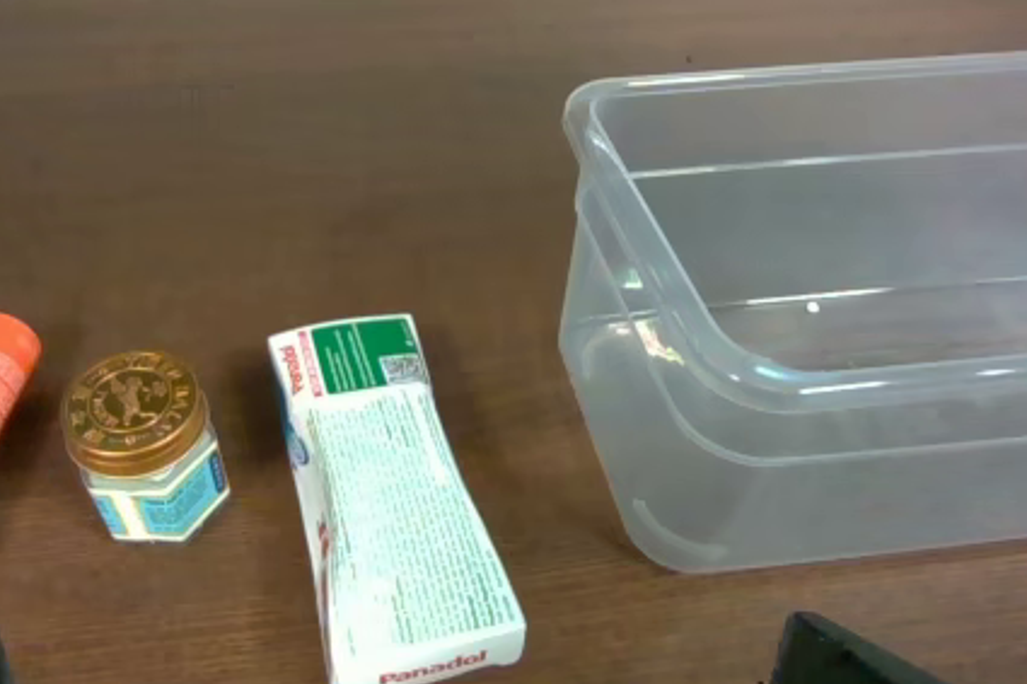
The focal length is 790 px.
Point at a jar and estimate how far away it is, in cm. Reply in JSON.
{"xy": [141, 441], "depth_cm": 21.6}
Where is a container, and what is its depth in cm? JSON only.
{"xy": [866, 332], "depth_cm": 31.3}
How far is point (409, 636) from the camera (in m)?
0.203
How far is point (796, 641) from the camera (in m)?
0.090
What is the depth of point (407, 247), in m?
0.349
